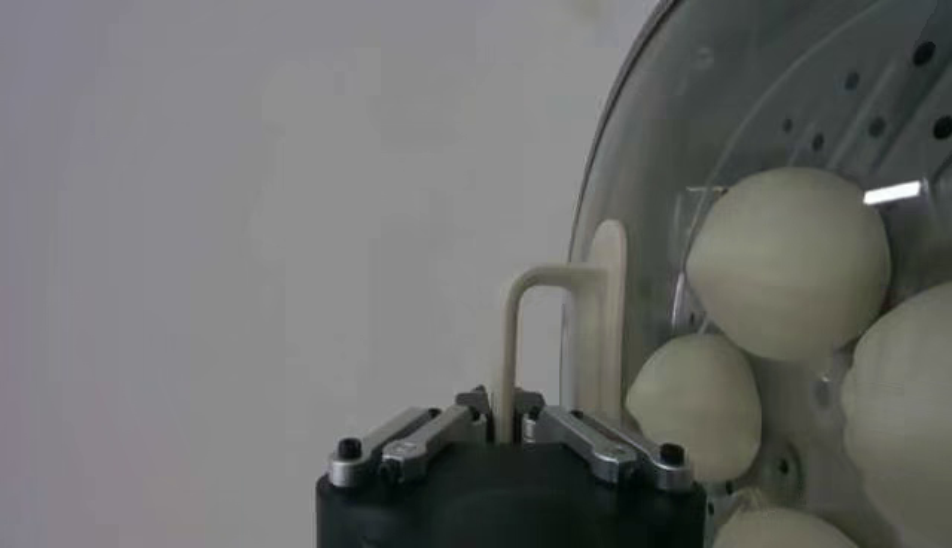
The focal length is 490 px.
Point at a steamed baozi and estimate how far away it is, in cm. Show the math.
Pixel: (789, 259)
Edges: (727, 335), (859, 188)
Apparent size = √((859 - 727)² + (335 - 188)²) = 198 px
Actual size ≈ 7.0 cm
Distance from the camera = focal length · actual size / apparent size = 490 · 7.0 / 198 = 17.3 cm
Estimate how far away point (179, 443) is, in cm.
50.4
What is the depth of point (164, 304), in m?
0.50
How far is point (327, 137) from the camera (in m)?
0.52
